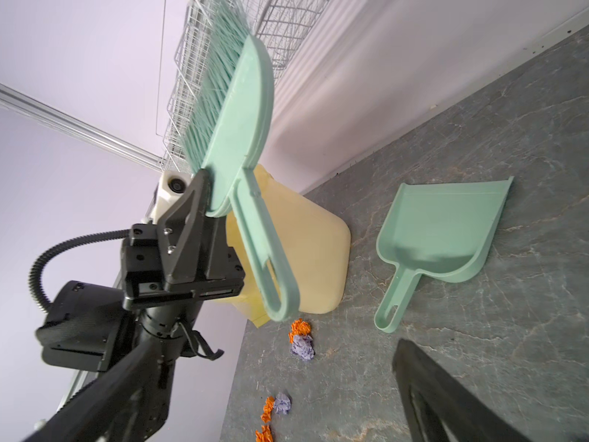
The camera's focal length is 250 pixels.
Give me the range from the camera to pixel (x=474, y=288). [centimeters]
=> Depth: 28.7 cm.
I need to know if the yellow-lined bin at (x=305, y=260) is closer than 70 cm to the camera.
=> Yes.
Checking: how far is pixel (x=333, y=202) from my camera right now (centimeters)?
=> Close to 58.5 cm.
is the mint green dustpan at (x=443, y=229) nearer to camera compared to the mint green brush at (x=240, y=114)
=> No.
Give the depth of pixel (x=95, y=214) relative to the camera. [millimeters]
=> I'd say 693 mm.
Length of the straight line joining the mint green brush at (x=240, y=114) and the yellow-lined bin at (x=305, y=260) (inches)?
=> ~11.7 in
